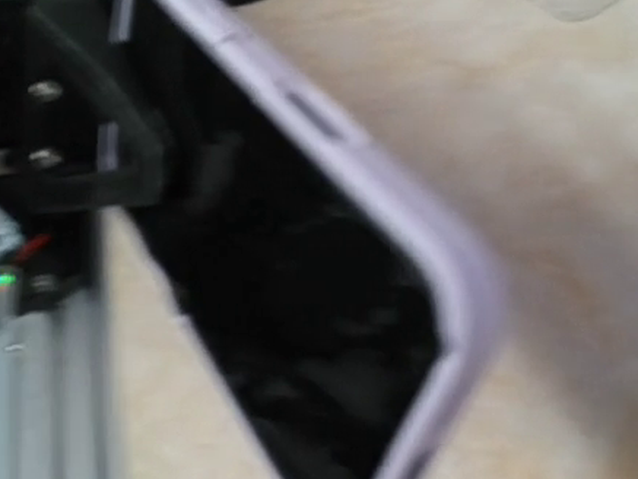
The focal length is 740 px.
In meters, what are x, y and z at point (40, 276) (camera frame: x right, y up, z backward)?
(-0.190, -0.024, -0.489)

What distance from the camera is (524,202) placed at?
360mm

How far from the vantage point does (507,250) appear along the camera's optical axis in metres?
0.35

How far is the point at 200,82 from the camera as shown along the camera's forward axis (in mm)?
161

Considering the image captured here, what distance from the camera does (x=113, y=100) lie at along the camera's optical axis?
0.621ft

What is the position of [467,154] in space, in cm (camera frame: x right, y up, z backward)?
(8.1, 4.7, -40.0)

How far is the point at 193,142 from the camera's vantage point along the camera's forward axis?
0.17 meters

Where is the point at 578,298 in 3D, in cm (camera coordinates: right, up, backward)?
(11.3, -2.5, -31.1)

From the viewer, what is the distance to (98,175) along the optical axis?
8.11 inches

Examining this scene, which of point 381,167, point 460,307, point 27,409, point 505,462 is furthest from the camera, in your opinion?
point 27,409

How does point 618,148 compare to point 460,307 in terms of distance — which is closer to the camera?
point 460,307

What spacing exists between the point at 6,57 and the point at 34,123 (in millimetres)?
23

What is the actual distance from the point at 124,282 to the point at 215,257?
0.32 m

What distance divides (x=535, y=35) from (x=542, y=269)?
0.18 m

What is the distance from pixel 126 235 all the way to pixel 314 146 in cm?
39.6

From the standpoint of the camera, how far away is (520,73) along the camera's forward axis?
1.389 feet

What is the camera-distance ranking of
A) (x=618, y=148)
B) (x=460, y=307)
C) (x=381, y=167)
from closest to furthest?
(x=460, y=307), (x=381, y=167), (x=618, y=148)

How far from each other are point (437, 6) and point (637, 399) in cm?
33.2

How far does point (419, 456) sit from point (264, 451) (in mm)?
51

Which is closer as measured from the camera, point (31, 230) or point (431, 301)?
point (431, 301)

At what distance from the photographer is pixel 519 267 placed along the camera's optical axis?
336 millimetres

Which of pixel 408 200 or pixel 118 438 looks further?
pixel 118 438

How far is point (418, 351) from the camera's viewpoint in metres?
0.11
